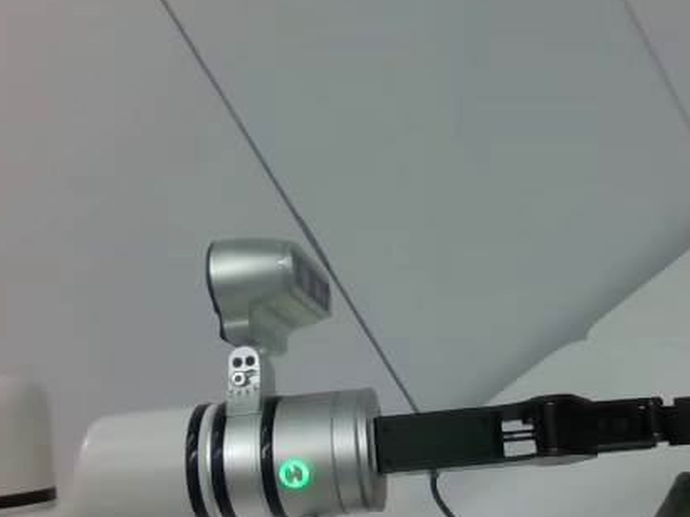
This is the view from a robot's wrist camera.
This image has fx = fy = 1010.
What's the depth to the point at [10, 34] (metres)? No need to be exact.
0.77 m
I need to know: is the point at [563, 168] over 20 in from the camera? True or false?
true
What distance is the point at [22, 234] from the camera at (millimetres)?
779 mm
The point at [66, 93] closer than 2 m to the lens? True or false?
true
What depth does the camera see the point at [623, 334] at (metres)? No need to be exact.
0.85 m
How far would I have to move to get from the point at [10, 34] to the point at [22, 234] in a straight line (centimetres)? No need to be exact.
15 cm
